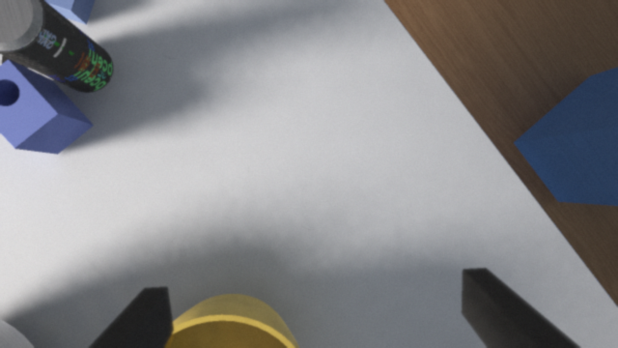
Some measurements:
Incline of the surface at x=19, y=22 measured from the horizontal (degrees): 0 deg
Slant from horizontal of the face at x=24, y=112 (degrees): 0 deg
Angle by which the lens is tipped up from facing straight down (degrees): 7 deg
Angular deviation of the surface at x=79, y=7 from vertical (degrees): 0 deg
